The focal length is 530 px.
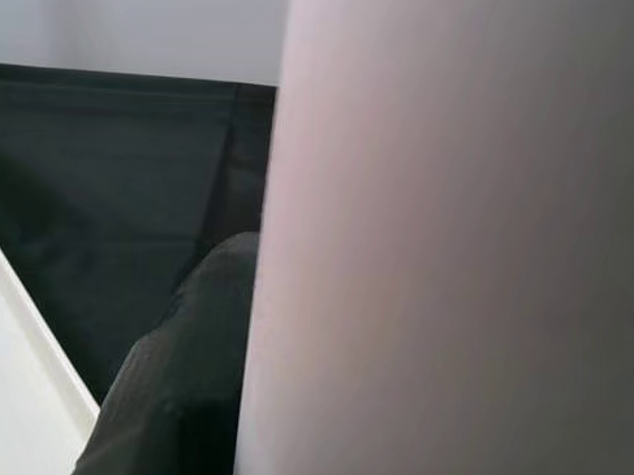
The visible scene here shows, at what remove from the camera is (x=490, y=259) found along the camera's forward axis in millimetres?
46

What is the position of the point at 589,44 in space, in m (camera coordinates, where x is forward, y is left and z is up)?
(0.038, -0.020, 0.014)

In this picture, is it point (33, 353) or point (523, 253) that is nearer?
point (523, 253)

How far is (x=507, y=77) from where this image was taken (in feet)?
0.133

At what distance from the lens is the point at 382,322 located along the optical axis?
0.171 feet

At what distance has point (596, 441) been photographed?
0.183 ft

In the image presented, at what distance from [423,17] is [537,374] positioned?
0.034 meters

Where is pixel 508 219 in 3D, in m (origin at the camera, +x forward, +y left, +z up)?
(0.044, -0.016, 0.002)

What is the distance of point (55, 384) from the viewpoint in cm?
21.8

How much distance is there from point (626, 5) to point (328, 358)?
1.64 inches

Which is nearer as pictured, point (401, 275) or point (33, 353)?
point (401, 275)

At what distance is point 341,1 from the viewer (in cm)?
4.8

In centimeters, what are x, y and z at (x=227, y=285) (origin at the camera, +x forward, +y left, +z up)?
(6.7, 1.1, -0.6)

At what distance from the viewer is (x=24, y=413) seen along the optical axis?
0.207m

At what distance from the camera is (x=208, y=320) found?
0.210ft

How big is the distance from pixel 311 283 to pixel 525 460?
2.9 cm

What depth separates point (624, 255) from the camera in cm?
4.5

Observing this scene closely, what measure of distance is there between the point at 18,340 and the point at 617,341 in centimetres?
24.6

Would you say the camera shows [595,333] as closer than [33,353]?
Yes

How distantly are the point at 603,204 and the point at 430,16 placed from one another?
21 mm

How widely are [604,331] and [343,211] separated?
0.087ft
